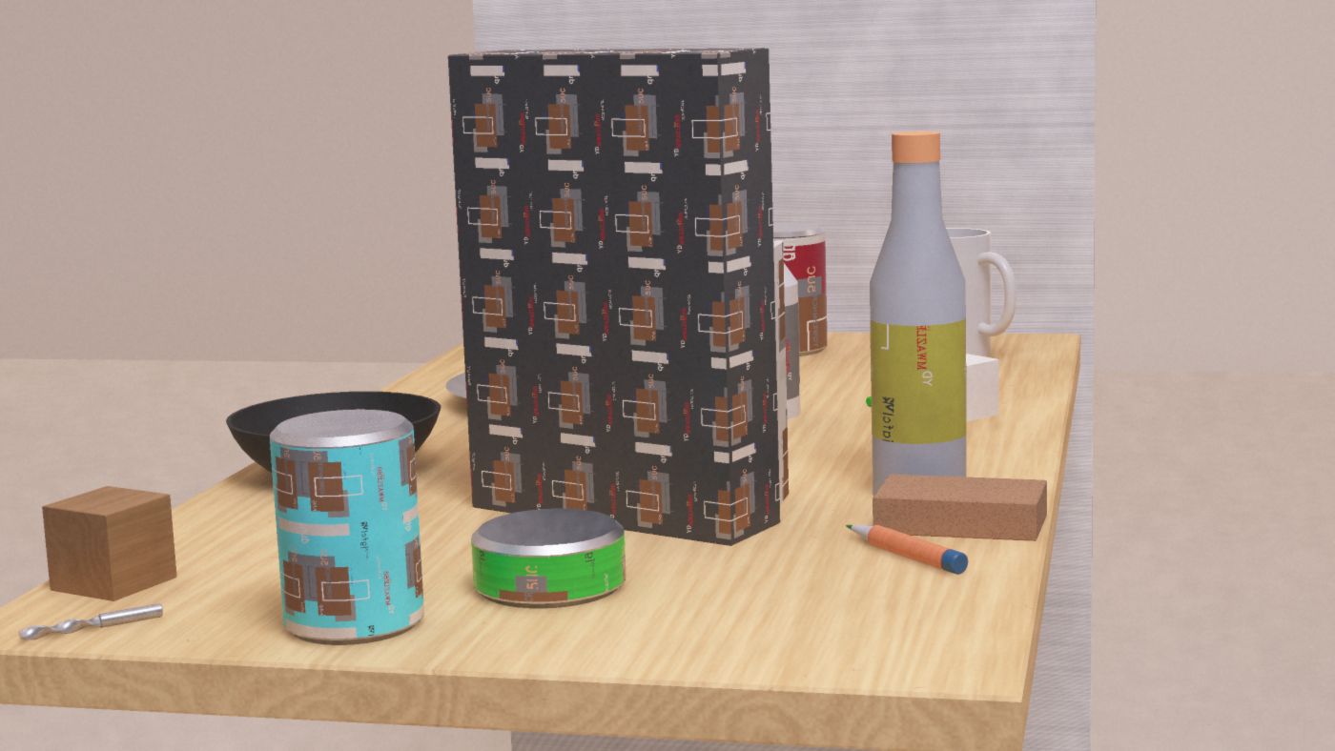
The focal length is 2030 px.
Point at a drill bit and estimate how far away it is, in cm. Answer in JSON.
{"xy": [94, 621], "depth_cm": 108.7}
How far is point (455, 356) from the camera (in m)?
1.833
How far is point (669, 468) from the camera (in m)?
1.217
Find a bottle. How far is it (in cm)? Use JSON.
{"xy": [917, 326], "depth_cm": 125.6}
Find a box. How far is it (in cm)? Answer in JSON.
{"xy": [620, 285], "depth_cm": 121.3}
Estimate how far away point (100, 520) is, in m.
1.130
